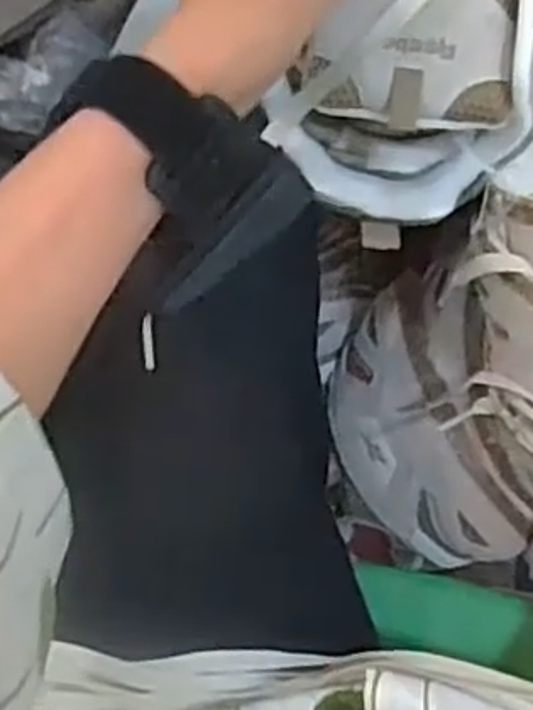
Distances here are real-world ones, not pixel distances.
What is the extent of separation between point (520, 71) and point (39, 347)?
0.207 metres

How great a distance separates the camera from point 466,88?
391 millimetres

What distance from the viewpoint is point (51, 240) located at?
10.86 inches

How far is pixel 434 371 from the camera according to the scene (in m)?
0.495

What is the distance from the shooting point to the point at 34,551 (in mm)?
286

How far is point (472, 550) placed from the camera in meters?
0.521

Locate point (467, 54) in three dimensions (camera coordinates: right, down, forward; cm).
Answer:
(7.6, -11.3, 38.8)

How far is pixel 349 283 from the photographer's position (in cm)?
58.2

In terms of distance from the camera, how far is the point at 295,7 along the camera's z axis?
0.312 metres

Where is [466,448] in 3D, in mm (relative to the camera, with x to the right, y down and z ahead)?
(96, 45, 495)

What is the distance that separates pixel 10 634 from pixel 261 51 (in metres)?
0.180

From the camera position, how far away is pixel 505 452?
0.490 m

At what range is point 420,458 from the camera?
0.504m

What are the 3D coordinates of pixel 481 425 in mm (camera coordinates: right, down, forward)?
(102, 33, 489)
